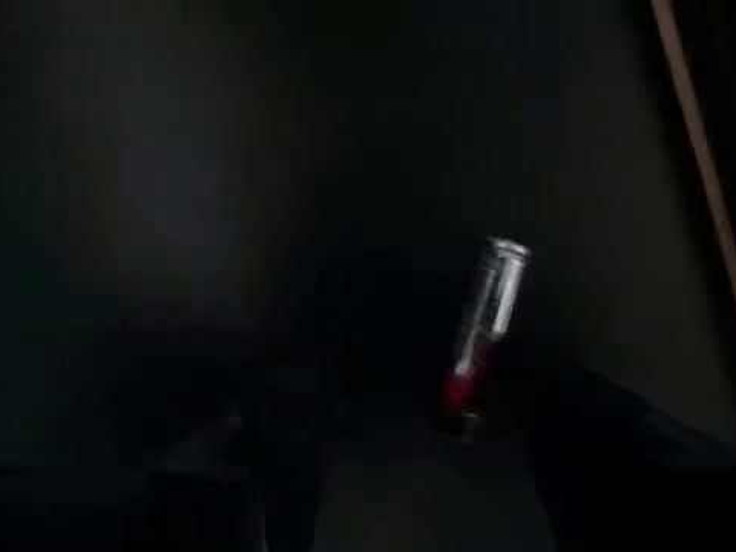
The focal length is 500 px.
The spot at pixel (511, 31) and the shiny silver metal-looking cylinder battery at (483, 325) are 6.8 cm apart.
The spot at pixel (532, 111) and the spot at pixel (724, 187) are 4.8 cm apart.
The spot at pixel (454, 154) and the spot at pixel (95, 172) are 8.0 cm apart.
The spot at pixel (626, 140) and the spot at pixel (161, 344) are 11.8 cm apart.
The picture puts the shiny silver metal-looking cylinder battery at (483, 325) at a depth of 11.1 cm.
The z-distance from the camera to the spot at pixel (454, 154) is 11.5 cm.
